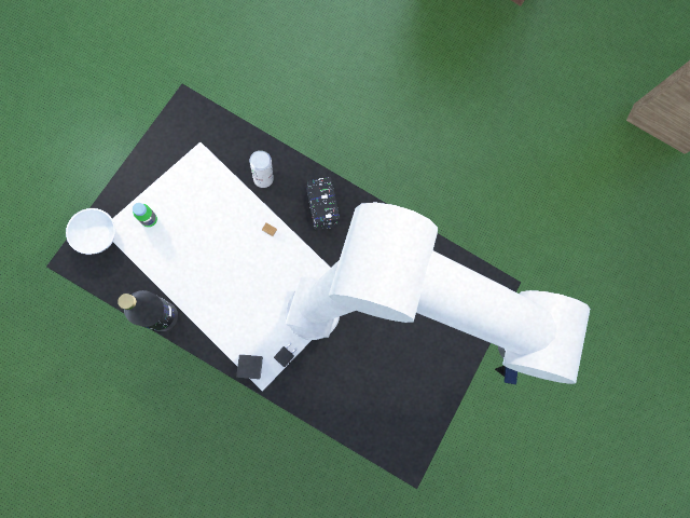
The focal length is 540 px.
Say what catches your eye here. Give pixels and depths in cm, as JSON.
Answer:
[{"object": "bottle", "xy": [145, 215], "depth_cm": 131.5}, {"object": "bowl", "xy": [91, 231], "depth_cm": 136.6}, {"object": "block", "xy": [249, 366], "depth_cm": 128.6}, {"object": "box", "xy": [322, 203], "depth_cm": 136.1}]

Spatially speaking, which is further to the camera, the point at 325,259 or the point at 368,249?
the point at 325,259

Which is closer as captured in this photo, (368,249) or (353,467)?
(368,249)

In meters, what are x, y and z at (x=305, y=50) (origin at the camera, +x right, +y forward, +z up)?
(-0.170, 2.308, 0.899)

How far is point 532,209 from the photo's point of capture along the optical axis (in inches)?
88.79

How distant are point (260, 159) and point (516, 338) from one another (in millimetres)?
808

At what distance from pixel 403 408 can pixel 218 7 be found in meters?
1.881

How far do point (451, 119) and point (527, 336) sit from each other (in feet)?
5.663

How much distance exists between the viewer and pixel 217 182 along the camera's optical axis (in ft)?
4.683

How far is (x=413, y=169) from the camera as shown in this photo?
7.356ft

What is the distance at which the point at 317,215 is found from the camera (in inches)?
53.29

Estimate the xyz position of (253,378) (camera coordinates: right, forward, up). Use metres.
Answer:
(-0.218, 1.282, -0.285)

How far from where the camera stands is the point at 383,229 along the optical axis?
608 mm

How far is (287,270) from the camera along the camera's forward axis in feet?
4.584

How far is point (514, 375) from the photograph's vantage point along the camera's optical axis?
96.5 centimetres

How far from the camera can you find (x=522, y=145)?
2.312m

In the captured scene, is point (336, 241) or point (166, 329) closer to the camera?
point (166, 329)

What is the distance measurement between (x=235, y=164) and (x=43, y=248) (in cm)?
105.8
